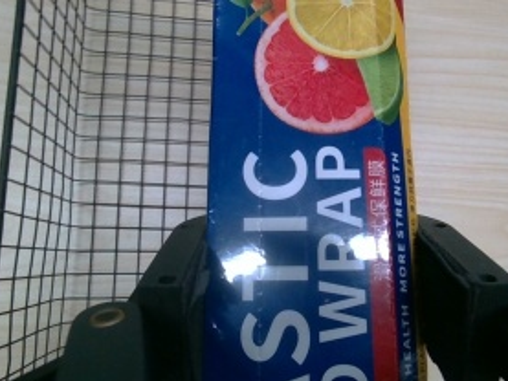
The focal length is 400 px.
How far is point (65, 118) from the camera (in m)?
0.226
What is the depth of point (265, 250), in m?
0.075
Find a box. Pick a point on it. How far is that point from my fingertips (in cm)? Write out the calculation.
Where the fingertips would meet: pixel (305, 246), depth: about 11.4 cm
Box: pixel (316, 358), depth: about 7.1 cm
Ahead = object depth - fingertip depth = 7.1 - 11.4 = -4.3 cm
Right of the fingertips: about -0.2 cm
Down from the fingertips: about 1.7 cm
Total distance = sqrt(ahead^2 + right^2 + down^2) = sqrt((-4.3)^2 + (-0.2)^2 + 1.7^2) = 4.6 cm
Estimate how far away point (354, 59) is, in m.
0.087
